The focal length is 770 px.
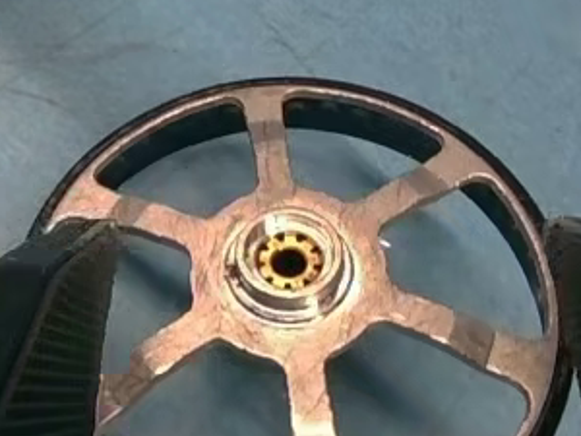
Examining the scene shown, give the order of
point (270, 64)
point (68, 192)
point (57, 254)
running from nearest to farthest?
point (57, 254), point (68, 192), point (270, 64)

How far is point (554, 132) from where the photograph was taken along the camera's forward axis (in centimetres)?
18.7

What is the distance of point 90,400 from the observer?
9.0 cm

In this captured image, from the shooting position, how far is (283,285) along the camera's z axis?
0.124m

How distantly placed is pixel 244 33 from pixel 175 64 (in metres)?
0.019

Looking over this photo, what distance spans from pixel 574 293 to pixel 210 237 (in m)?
0.057

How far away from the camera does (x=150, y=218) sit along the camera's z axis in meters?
0.130

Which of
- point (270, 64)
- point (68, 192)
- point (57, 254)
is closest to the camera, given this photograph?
point (57, 254)

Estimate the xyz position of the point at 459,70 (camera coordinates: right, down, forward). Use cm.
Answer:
(4.1, -3.6, 18.6)

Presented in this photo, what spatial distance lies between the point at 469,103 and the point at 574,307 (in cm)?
9.2

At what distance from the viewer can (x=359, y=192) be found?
0.528ft

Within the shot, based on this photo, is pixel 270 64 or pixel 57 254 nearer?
pixel 57 254

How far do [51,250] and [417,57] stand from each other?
0.122 m

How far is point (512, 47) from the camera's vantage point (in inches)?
7.65

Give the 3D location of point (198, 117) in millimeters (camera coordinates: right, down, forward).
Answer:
(-17, -19, 140)

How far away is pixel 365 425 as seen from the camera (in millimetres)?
139

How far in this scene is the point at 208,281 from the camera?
0.411 ft

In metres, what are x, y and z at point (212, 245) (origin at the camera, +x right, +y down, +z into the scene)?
(-0.013, 0.004, 0.127)

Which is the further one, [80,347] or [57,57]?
[57,57]

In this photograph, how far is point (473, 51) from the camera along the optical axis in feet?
0.623

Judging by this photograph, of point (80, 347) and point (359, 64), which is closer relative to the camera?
point (80, 347)

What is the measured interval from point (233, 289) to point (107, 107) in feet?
0.170

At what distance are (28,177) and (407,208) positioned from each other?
0.231ft
